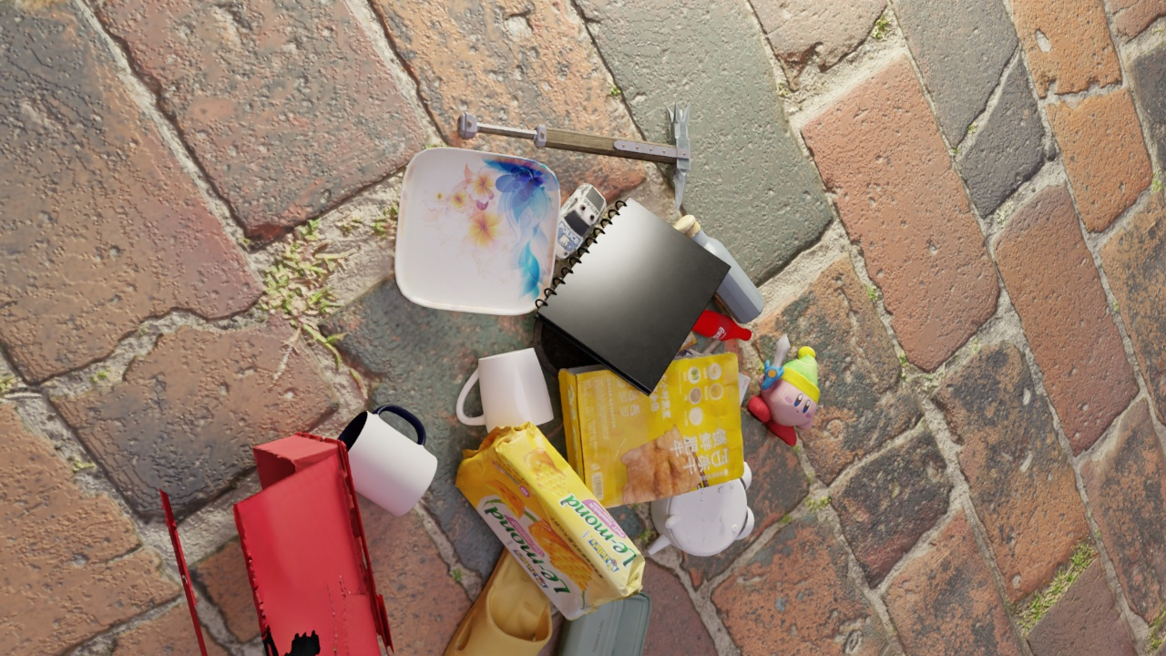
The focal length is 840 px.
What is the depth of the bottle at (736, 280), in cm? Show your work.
Opposite edges: (680, 218), (756, 317)
Physical span ≈ 16.9 cm
Span in the image = sqrt((756 - 680)^2 + (317 - 218)^2) = 125 px
Depth = focal length * physical span / span in the image = 840 * 16.9 / 125 = 113.6 cm
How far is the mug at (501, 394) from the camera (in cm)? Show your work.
Opposite edges: (455, 404), (551, 404)
Physical span ≈ 11.4 cm
Span in the image = 551 - 455 = 96 px
Depth = focal length * physical span / span in the image = 840 * 11.4 / 96 = 99.8 cm
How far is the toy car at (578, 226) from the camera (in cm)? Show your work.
Opposite edges: (601, 194), (555, 256)
Physical span ≈ 9.6 cm
Span in the image = sqrt((601 - 555)^2 + (256 - 194)^2) = 77 px
Depth = focal length * physical span / span in the image = 840 * 9.6 / 77 = 104.7 cm
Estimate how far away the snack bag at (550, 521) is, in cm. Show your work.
Opposite edges: (490, 431), (625, 598)
Physical span ≈ 24.2 cm
Span in the image = sqrt((625 - 490)^2 + (598 - 431)^2) = 215 px
Depth = focal length * physical span / span in the image = 840 * 24.2 / 215 = 94.5 cm
